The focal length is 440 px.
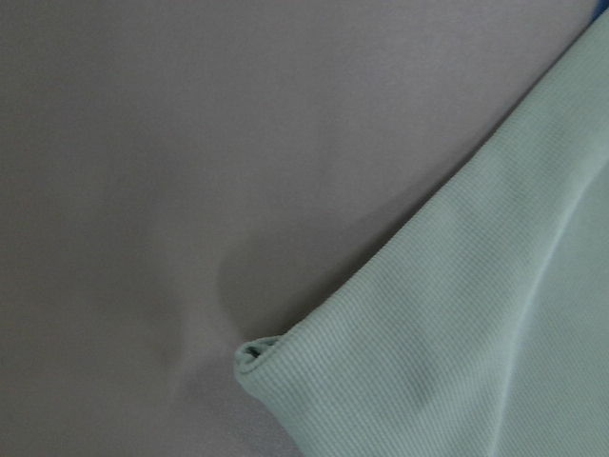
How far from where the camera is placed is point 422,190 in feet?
0.65

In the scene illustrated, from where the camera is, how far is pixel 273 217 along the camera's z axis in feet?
0.60

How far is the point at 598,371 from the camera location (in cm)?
22.0

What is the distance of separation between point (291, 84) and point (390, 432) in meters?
0.15

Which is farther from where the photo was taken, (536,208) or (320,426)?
(536,208)

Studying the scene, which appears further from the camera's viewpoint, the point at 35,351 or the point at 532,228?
the point at 532,228

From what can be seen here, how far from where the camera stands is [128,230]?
172 mm

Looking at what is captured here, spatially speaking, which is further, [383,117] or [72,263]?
[383,117]

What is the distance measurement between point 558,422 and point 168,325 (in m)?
0.19

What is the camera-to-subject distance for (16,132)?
161 mm

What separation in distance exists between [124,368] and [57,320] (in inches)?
1.23

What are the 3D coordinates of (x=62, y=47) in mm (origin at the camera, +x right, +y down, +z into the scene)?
(-90, -68, 163)

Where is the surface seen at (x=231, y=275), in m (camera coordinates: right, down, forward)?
(-0.030, 0.018, 0.182)

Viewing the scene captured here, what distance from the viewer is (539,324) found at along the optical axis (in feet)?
0.69

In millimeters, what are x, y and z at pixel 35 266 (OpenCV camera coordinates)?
(-101, 13, 166)

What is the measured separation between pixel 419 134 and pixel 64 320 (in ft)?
0.54

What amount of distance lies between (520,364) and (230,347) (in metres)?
0.14

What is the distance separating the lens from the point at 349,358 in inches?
6.92

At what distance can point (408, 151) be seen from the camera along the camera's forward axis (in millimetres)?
196

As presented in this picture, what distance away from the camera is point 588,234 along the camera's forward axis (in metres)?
0.22

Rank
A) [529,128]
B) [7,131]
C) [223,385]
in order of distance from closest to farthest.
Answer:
[7,131], [223,385], [529,128]

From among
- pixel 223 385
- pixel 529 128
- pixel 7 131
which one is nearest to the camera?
pixel 7 131

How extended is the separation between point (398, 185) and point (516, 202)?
0.06m
